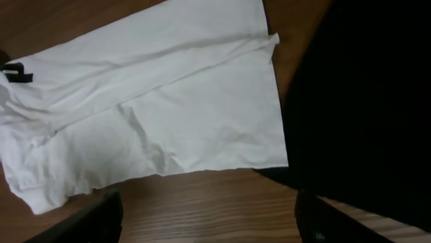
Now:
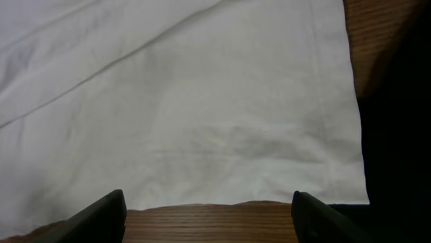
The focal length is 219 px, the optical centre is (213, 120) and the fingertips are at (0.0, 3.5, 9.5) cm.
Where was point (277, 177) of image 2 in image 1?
[244, 153]
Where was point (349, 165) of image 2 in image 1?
[279, 146]
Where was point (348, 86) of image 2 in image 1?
[277, 107]
